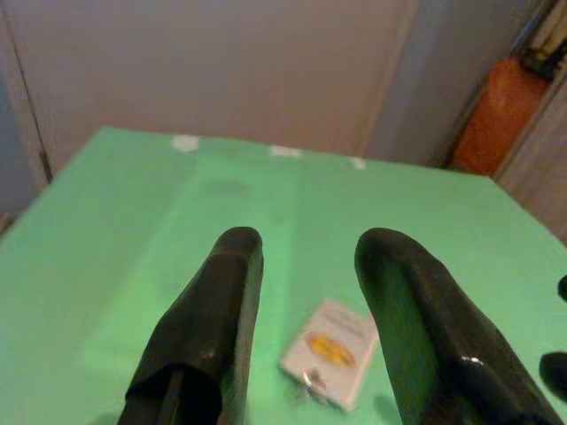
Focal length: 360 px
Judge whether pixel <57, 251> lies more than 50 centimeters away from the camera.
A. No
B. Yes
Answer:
A
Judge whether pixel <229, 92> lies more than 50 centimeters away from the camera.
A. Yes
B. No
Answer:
A
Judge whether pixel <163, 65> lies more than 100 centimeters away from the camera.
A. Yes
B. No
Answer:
B
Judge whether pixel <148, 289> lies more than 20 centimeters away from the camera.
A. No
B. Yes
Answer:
B
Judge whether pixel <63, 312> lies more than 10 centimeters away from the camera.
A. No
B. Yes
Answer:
B
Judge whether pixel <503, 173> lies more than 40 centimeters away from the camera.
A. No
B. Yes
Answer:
B
